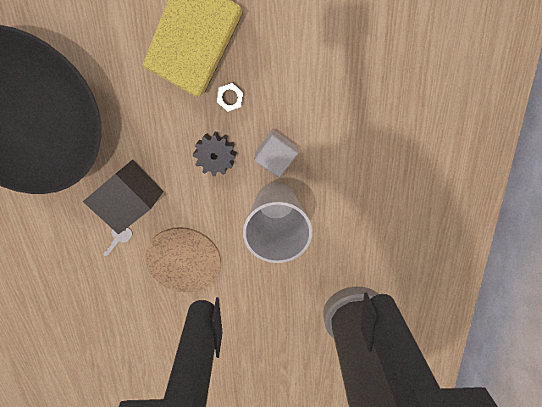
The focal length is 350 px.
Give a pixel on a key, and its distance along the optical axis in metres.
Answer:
(119, 238), 0.452 metres

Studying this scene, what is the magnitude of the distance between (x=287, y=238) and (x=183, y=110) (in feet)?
0.606

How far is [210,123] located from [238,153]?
0.150 ft

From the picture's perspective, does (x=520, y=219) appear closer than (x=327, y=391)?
Yes

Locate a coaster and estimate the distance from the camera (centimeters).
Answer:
(183,259), 46.4 centimeters

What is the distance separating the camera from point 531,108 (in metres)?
0.458

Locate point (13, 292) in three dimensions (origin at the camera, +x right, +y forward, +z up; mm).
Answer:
(-360, 489, -123)

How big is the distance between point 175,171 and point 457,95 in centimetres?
33.0

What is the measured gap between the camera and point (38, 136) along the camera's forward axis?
39.7cm

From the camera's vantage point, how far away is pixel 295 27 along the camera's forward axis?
1.171 feet

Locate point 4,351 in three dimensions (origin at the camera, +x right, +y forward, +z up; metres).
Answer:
(-0.406, 0.534, -0.225)

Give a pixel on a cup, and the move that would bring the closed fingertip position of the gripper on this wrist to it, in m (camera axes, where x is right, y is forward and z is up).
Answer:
[277,225], offset (-0.002, 0.271, 0.022)

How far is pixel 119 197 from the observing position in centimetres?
37.6

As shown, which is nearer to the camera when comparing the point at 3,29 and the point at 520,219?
the point at 3,29

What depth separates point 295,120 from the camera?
39.5 cm

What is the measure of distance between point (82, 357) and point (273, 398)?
1.012 feet

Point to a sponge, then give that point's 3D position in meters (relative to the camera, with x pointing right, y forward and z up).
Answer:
(191,41), at (-0.074, 0.326, 0.150)

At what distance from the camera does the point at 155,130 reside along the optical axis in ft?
1.308

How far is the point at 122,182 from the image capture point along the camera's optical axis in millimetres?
369

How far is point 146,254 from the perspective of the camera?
461mm

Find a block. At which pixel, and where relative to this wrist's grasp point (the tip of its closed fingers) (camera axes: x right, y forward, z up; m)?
[275,153], offset (-0.004, 0.218, 0.102)

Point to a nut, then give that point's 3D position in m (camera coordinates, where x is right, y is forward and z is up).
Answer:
(222, 100), at (-0.052, 0.372, 0.109)

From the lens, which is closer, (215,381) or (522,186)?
(522,186)
